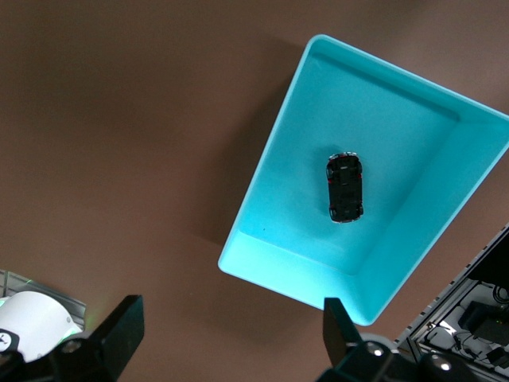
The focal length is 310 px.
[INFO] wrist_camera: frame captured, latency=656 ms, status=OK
Quick one: is the spot at pixel (343, 189) leftward of the tool tip? Answer yes or no.
no
With 43 cm more along my pointing direction, would I still be short of the spot at pixel (343, 189)? Answer yes or no.
no
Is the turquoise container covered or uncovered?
Uncovered
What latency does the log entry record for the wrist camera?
656 ms
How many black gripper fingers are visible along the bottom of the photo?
Two
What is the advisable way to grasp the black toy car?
Gently, across its narrow sides
